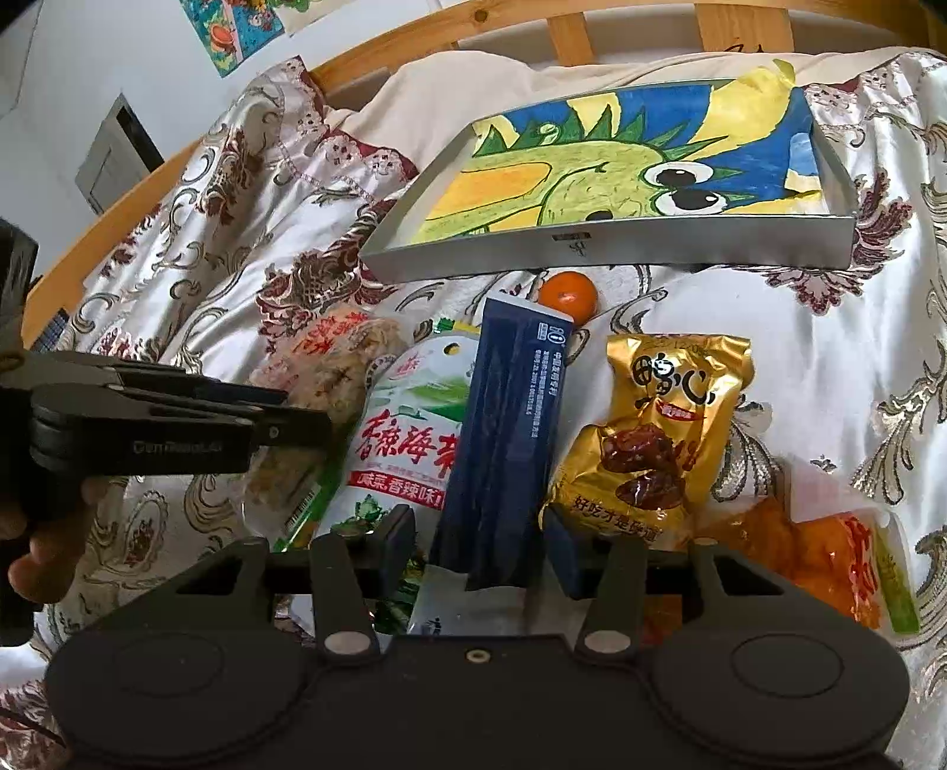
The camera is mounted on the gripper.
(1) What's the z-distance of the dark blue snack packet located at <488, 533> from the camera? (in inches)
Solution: It's 6.3 inches away.
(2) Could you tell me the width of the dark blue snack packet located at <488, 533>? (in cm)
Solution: Around 3.7 centimeters, I'd say.
